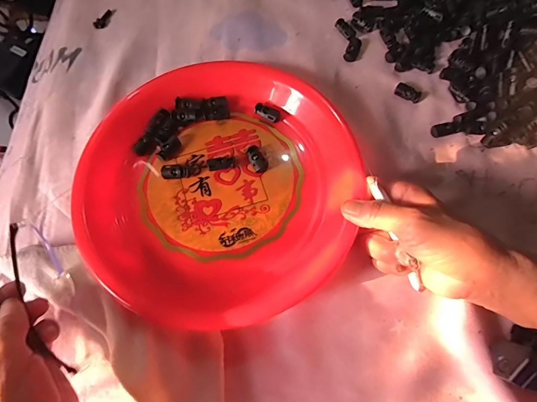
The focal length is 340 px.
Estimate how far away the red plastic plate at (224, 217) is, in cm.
31.4
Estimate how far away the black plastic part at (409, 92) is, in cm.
37.2
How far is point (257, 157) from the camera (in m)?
0.33
